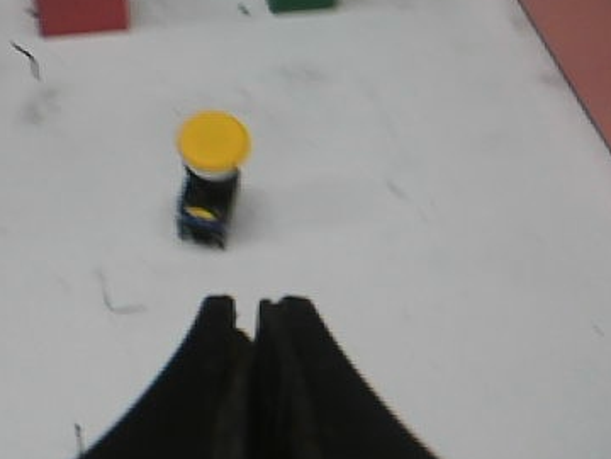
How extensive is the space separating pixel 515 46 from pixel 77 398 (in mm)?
385

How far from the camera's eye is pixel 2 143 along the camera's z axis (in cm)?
49.2

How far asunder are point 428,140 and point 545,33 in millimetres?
134

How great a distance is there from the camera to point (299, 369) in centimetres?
9.9

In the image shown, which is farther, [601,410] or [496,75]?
[496,75]

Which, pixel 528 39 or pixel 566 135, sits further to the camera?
pixel 528 39

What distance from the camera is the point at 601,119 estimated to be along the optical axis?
0.55 m

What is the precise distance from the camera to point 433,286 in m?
0.48

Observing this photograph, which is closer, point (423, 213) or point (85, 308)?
point (85, 308)

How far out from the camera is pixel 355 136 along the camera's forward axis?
53.4cm

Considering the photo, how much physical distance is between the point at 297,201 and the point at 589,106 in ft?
0.70

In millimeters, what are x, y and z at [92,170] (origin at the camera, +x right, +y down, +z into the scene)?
(-127, -35, 491)

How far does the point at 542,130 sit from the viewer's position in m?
0.56

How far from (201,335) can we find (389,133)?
1.451 ft

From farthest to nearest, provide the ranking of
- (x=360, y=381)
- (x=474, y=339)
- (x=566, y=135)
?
(x=566, y=135)
(x=474, y=339)
(x=360, y=381)

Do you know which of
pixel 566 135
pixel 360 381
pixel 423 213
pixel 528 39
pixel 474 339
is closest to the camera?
pixel 360 381

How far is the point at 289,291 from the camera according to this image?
1.522ft

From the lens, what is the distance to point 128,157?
50.0cm

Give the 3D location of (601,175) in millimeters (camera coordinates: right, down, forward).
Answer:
(188, -35, 540)

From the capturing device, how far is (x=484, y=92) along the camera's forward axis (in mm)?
568

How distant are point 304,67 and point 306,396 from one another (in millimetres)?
487

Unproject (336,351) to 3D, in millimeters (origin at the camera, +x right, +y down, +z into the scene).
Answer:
(4, 15, 106)

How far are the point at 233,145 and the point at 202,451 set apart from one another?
0.35m
